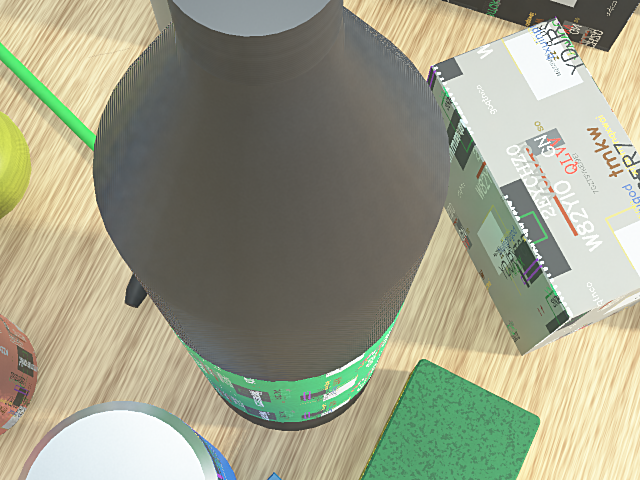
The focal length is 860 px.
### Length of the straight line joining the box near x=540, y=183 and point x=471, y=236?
It comes to 2.6 inches.

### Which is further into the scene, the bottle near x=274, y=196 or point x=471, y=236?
Point x=471, y=236 is further.

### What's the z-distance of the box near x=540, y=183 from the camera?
Depth: 14.6 inches.

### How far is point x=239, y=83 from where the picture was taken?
That's 5.8 inches.

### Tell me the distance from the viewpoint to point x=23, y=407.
Close to 16.2 inches.

